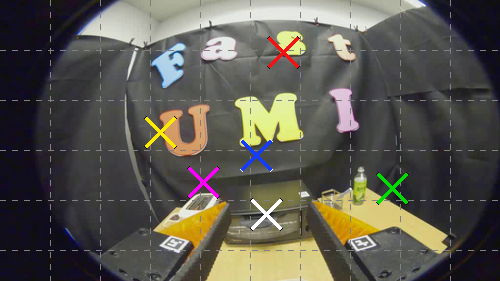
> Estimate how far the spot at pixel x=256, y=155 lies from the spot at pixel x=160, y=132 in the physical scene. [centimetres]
roughly 60.4cm
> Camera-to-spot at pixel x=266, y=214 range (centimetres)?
roughly 39.5cm
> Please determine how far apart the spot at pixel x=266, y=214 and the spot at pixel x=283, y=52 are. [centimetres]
roughly 104.5cm
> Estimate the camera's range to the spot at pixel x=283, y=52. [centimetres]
roughly 89.5cm
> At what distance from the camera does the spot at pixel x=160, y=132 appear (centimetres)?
roughly 86.4cm
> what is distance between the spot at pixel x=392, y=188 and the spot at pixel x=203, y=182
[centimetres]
roughly 129.3cm
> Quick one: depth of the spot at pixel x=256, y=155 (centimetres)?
roughly 83.2cm
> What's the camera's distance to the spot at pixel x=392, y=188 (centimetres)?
roughly 76.4cm
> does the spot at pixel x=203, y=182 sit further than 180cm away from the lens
no
